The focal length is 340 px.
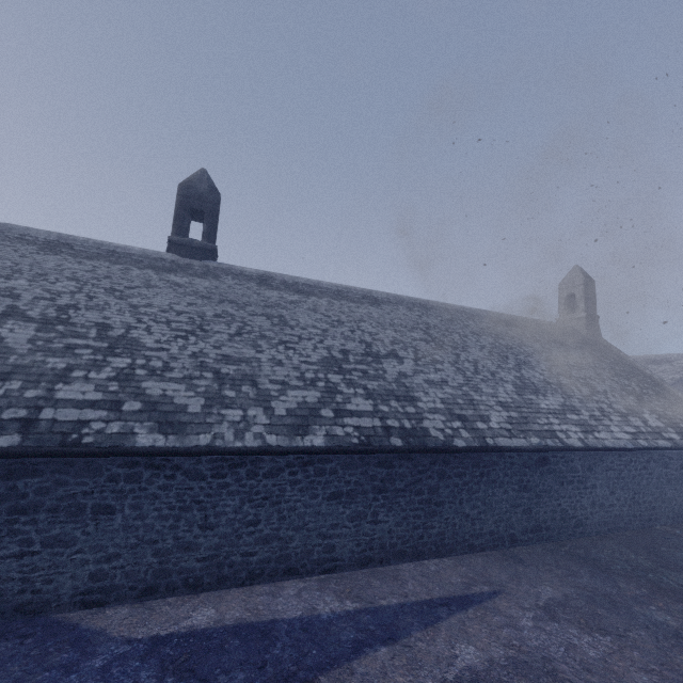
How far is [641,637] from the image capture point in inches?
253

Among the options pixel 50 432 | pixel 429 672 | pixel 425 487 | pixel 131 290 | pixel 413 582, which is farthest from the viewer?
pixel 131 290

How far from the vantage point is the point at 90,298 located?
9.98 m

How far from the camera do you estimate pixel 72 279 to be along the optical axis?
413 inches

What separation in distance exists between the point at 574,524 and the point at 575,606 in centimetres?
454

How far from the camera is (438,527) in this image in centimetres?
916

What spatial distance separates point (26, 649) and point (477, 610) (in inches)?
309

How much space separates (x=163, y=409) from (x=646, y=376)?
23087 mm

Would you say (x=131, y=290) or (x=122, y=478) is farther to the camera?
(x=131, y=290)

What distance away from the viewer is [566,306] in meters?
22.2

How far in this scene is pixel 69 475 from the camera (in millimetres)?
6363

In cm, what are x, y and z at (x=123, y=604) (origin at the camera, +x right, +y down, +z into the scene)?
(-412, 497, 645)

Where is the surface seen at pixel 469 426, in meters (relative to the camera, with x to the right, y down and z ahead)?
(3.87, 2.57, 10.36)

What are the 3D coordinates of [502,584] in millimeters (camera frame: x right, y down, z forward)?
(3757, 5679, 7988)

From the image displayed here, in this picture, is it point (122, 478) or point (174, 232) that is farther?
point (174, 232)

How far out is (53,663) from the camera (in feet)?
16.6

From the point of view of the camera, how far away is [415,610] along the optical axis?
268 inches

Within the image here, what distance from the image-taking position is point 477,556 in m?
9.30

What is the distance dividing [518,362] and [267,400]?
11.5 m

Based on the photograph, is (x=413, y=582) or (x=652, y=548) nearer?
(x=413, y=582)

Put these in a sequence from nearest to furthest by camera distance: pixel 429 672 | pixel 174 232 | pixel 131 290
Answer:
pixel 429 672, pixel 131 290, pixel 174 232

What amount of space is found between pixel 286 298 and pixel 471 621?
11.2 metres

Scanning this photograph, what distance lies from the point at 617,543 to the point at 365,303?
477 inches
